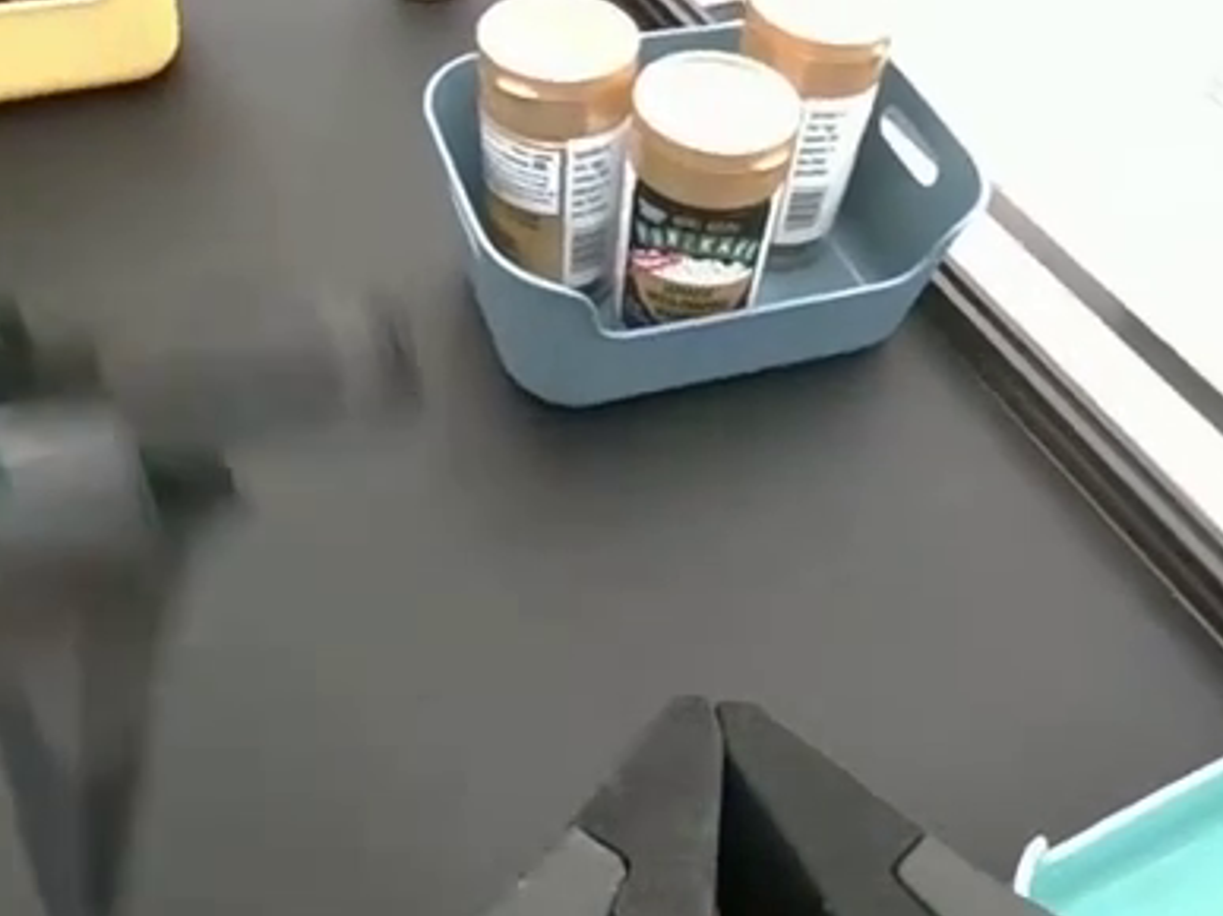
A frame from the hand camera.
wondering how long the small cork-topped jar located at (715, 99) is
Answer in meters.
Roughly 0.093 m at its longest.
0.1 m wide hole, the small cork-topped jar located at (715, 99) pass or not
yep
What's the as-the-crow-flies distance from the blue bin located at (832, 304) to the tan lid located at (560, 36), in meters?
Around 0.142 m, point to point.
What's the camera depth reading for the tan lid located at (560, 36), in meters?
It's about 0.365 m away.
